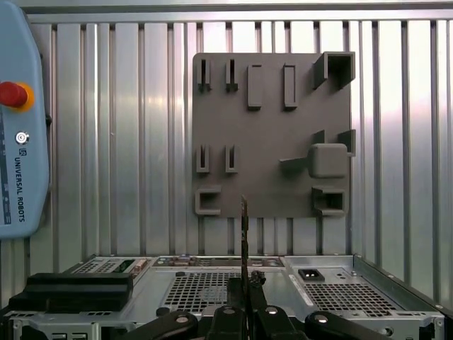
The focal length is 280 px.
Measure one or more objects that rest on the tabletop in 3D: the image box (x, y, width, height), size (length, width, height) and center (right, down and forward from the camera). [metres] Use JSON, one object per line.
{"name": "gray plastic board", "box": [193, 52, 162, 165], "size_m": [0.214, 0.203, 0.143], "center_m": [0.059, -0.046, 0.303]}

